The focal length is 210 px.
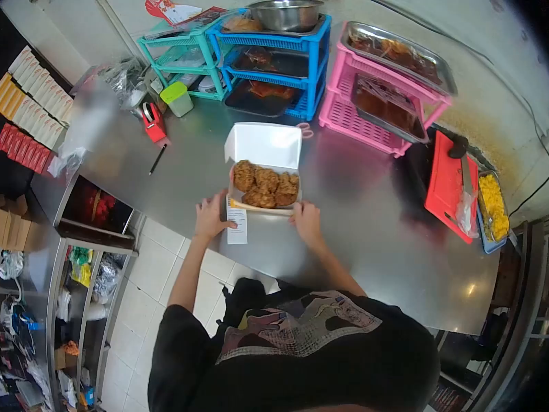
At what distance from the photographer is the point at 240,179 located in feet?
1.86

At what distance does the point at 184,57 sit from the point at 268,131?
515 millimetres

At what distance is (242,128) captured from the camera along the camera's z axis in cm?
53.2

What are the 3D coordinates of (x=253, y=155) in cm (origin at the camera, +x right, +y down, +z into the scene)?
(-5.6, -13.8, 56.2)

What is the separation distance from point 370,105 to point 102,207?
154.9 cm

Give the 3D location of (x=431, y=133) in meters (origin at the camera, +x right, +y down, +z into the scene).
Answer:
(0.600, -0.269, 0.601)

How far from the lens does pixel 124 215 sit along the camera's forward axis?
1.41 metres

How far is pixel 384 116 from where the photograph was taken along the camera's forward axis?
442 mm

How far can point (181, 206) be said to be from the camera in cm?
107.3

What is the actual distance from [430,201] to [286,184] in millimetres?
430

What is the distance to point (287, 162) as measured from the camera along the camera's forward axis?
555mm

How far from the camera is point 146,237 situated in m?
1.36

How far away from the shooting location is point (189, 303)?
373mm

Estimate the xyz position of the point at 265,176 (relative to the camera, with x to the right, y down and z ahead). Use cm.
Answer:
(-2.4, -7.8, 55.1)

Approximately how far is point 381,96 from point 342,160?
0.885 feet

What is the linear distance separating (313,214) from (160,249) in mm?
1317

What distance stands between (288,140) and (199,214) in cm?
30.2

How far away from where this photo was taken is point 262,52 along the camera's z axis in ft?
1.90
